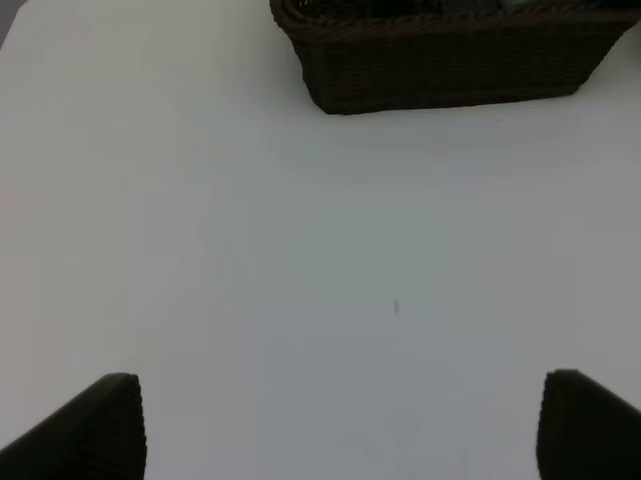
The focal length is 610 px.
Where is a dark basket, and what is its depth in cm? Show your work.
Location: (441, 71)
Edges: (298, 57), (603, 57)
Size in the image = 603 - 298 = 305 px
Real size ≈ 24.0 cm
Distance = focal length × real size / size in the image = 610 × 24.0 / 305 = 48.0 cm
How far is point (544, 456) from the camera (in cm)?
12.1
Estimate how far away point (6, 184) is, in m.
0.479
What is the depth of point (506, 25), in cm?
43.6
